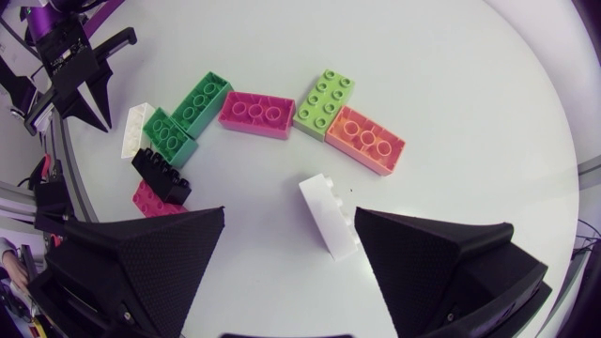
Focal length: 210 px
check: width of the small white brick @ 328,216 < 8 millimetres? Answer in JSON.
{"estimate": false}
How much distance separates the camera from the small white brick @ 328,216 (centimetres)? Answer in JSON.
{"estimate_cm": 14.5}
